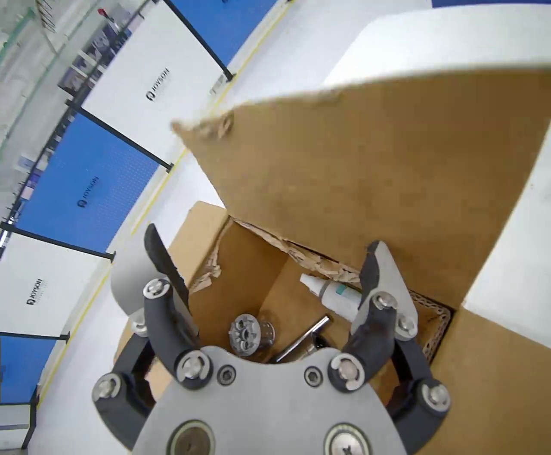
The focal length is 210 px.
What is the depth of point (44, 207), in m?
2.054
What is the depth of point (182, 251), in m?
0.297
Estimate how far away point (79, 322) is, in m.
2.585
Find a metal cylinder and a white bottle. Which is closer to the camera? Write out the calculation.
Metal cylinder: pixel (249, 334), depth ≈ 29.9 cm
White bottle: pixel (341, 299), depth ≈ 25.7 cm
Compare the depths: 25.7 < 29.9
Answer: white bottle
